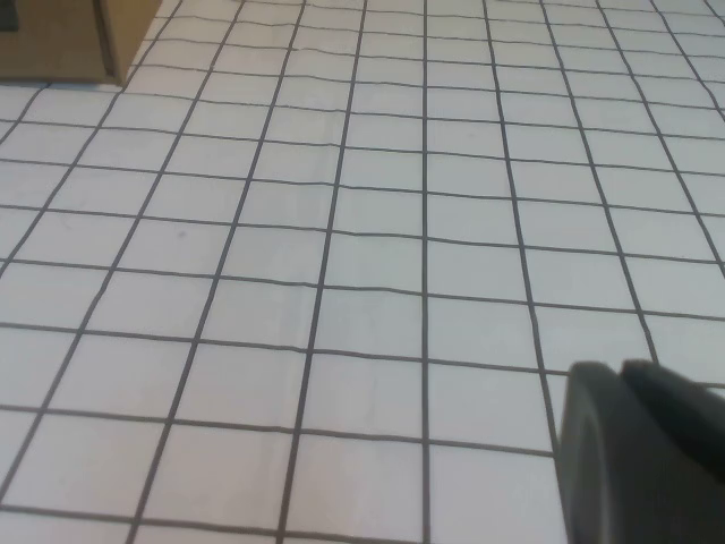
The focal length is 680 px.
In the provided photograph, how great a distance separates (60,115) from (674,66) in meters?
0.415

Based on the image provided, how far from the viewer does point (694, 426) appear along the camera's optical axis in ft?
0.297

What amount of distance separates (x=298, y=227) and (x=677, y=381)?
255 mm

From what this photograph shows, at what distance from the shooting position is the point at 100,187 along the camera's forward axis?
0.361m

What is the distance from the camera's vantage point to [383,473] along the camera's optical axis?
24.4cm

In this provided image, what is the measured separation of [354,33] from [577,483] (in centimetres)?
45.9

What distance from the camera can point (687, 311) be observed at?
31.1 centimetres

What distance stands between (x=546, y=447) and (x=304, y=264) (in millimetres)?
136

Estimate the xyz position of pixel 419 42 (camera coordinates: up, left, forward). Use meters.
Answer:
(0.175, -0.049, 0.507)

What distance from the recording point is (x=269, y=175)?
0.376 m

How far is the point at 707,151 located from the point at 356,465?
0.303 m

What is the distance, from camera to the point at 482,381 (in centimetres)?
27.6

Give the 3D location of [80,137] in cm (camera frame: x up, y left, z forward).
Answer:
(8.2, 15.6, 39.5)

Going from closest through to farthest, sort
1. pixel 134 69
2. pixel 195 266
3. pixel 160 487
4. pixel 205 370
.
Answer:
pixel 160 487, pixel 205 370, pixel 195 266, pixel 134 69

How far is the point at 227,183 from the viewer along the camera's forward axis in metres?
0.369

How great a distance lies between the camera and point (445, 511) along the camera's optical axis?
0.235 meters

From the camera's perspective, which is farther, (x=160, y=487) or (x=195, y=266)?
(x=195, y=266)

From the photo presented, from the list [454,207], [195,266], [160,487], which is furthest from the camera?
[454,207]

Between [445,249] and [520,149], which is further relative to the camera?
[520,149]

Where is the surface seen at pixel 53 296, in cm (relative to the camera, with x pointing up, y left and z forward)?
(-0.7, 13.1, 30.3)

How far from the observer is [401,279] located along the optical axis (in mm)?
319

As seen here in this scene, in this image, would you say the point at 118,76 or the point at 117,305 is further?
the point at 118,76

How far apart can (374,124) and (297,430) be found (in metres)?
0.226
